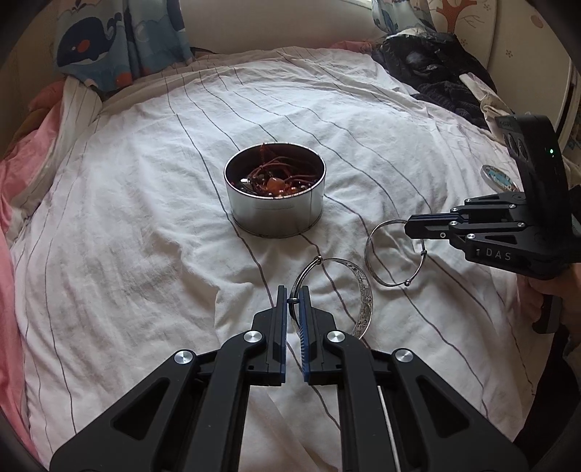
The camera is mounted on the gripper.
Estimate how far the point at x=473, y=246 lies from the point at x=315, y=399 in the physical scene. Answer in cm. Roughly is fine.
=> 15
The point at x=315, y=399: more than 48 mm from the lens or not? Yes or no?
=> yes
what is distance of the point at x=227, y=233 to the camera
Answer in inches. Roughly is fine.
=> 8
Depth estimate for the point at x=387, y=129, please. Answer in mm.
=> 335
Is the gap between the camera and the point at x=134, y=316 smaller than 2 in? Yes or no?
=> no
